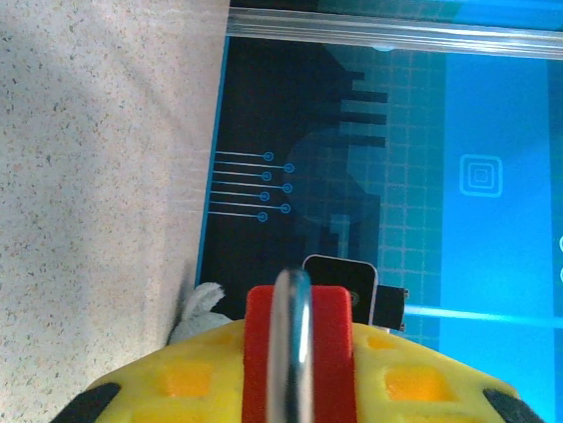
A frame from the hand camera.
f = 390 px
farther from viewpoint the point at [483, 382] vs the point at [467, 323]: The point at [467, 323]
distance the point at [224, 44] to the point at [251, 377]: 26.7 inches
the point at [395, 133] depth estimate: 27.6 inches
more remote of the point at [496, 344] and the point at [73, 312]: The point at [496, 344]
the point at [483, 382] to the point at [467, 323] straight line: 26.4 inches
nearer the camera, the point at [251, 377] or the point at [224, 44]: The point at [251, 377]
